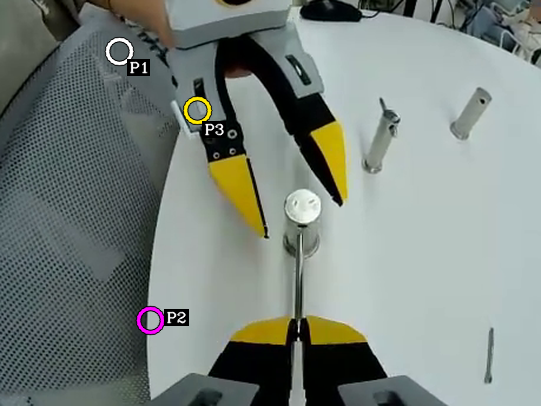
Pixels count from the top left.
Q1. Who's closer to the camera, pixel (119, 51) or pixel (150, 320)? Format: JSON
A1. {"result": "pixel (150, 320)"}

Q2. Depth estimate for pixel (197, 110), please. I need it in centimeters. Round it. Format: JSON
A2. {"result_cm": 13}

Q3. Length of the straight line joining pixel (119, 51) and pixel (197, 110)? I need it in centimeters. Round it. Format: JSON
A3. {"result_cm": 18}

